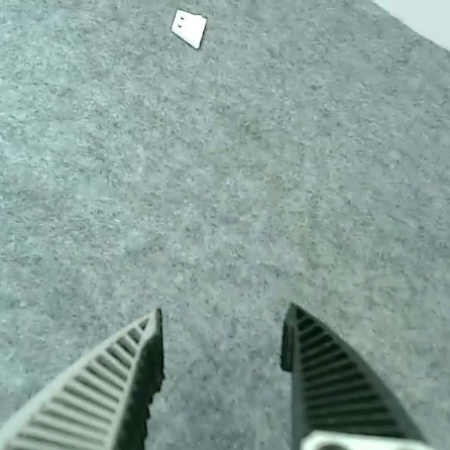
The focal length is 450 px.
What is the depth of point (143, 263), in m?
0.211
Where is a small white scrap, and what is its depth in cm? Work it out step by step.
Position in the image: (189, 27)
Endpoints: (171, 24), (203, 33)
Apparent size = sqrt((203 - 171)^2 + (33 - 24)^2) = 33 px
True size: about 2.1 cm
Depth = focal length * true size / apparent size = 450 * 2.1 / 33 = 28.6 cm
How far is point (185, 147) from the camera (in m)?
0.249
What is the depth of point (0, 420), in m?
0.170
